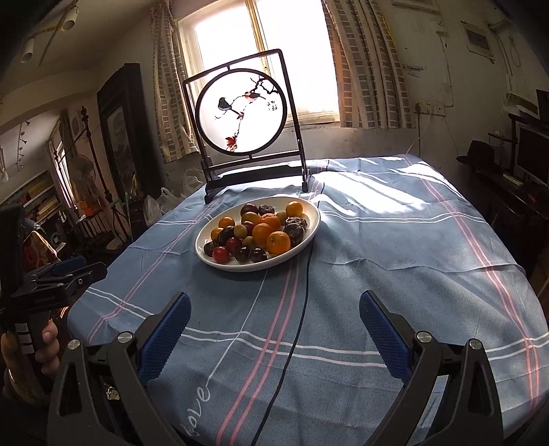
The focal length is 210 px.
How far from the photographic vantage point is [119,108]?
1.205m

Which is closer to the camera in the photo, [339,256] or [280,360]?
[280,360]

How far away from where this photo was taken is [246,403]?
154mm

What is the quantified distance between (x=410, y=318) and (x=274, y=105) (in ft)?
2.139

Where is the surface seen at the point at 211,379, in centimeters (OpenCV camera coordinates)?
(-6.9, 15.6, 18.0)

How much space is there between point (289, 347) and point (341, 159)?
77.6 centimetres

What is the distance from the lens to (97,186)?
174.8cm

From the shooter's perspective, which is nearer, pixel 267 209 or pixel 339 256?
pixel 339 256

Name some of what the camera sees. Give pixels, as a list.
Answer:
- window (260, 65)

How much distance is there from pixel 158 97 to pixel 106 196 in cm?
138.6

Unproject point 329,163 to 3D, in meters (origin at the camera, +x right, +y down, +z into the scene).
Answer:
(0.215, -0.284, 0.799)

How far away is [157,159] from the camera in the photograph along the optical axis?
61.44 inches

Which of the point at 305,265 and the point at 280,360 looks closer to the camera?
the point at 280,360

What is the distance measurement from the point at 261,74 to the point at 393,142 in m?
0.952

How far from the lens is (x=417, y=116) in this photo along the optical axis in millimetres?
931

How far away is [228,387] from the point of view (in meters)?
0.174

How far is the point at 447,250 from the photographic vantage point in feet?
0.898

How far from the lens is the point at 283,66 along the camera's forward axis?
1.589 ft
